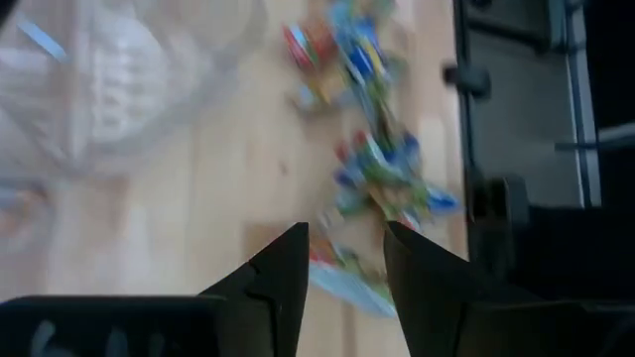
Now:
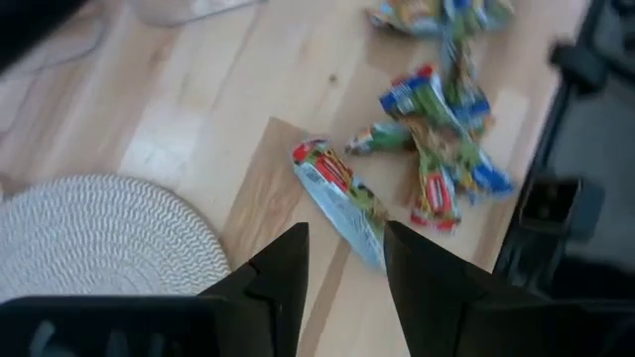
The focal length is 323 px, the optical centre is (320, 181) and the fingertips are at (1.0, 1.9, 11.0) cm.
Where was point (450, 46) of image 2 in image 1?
[370, 105]
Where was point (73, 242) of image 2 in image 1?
out of view
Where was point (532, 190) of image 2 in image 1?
[473, 191]
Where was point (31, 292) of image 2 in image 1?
out of view
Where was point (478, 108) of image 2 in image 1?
[410, 146]
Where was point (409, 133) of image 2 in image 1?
[367, 194]
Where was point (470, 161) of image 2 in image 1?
[421, 196]
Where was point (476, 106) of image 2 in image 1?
[408, 146]
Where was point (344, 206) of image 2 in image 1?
[338, 276]
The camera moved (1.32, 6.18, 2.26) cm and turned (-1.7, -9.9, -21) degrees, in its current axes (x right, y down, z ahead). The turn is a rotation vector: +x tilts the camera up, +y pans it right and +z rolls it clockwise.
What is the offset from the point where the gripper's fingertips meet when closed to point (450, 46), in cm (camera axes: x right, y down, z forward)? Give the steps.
In image 1: (370, 105)
Lens distortion: small
Corrected for the turn = (370, 105) rotated by (1.7, 9.9, 21) degrees = (456, 126)
Parallax in y = 126 − 46 = 80 px
Pixels from centre = 126 − 181 = -55 px
Depth = (focal length × move down − pixels from centre × move ahead) ÷ parallax = (323 × 6.18 − (-55) × 2.26) ÷ 80 = (1996.14 − (-124.3)) ÷ 80 = 2120.44 ÷ 80 = 26.5 cm
Right of the camera ≈ 10.9 cm
Down from the camera ≈ -11.3 cm
From the fingertips = (right, down, depth) − fingertips = (10.9, -11.3, 26.5) − (1.0, 1.9, 11.0) = (9.9, -13.2, 15.5) cm
Is that point where the fingertips would close? no
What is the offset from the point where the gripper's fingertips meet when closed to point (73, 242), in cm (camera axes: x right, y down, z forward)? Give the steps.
In image 1: out of view, so can't triangulate
Depth by eye ≈ 21.9 cm
Right of the camera ≈ -17.0 cm
Down from the camera ≈ 4.2 cm
From the fingertips = (right, down, depth) − fingertips = (-17.0, 4.2, 21.9) − (1.0, 1.9, 11.0) = (-18.0, 2.3, 10.9) cm
Is that point where the fingertips would close? no
